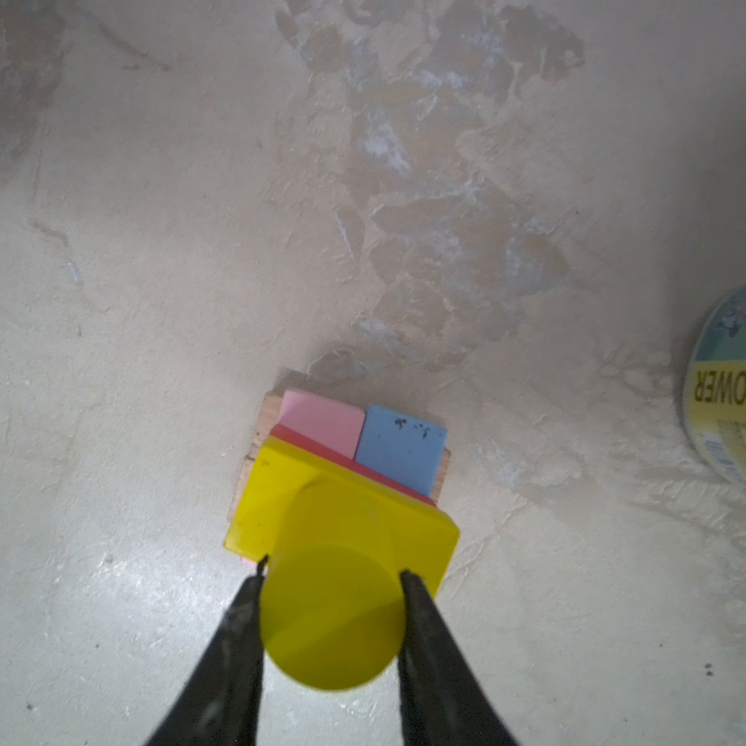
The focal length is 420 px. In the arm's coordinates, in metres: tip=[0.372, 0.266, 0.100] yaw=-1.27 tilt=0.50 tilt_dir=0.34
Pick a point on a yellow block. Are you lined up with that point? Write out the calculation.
Yellow block: pixel (339, 529)
Where the gripper would land: (326, 608)
Error right in the image ≈ 0.002 m
Error up in the image ≈ 0.018 m
Image right, in the arm's axes = (cos(yaw), sin(yaw)) = (cos(-1.27), sin(-1.27)) = (0.296, -0.955)
Image up, in the arm's axes = (-sin(yaw), cos(yaw)) = (0.955, 0.296)
Move = error right · image right + error up · image up = 0.002 · (0.296, -0.955) + 0.018 · (0.955, 0.296) = (0.018, 0.003) m
New position = tip + move = (0.372, 0.266) + (0.018, 0.003) = (0.390, 0.269) m
Distance to move = √(0.018² + 0.003²) = 0.018 m
Lined up (within 0.02 m)? 0.018 < 0.02, so yes
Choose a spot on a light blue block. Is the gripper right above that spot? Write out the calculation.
Light blue block: pixel (401, 444)
Where the gripper would land: (326, 608)
Error right in the image ≈ 0.025 m
Error up in the image ≈ 0.028 m
Image right, in the arm's axes = (cos(yaw), sin(yaw)) = (cos(-1.27), sin(-1.27)) = (0.296, -0.955)
Image up, in the arm's axes = (-sin(yaw), cos(yaw)) = (0.955, 0.296)
Move = error right · image right + error up · image up = 0.025 · (0.296, -0.955) + 0.028 · (0.955, 0.296) = (0.034, -0.016) m
New position = tip + move = (0.372, 0.266) + (0.034, -0.016) = (0.406, 0.250) m
Distance to move = √(0.034² + (-0.016)²) = 0.038 m
Lined up (within 0.02 m)? 0.038 ≥ 0.02, so no
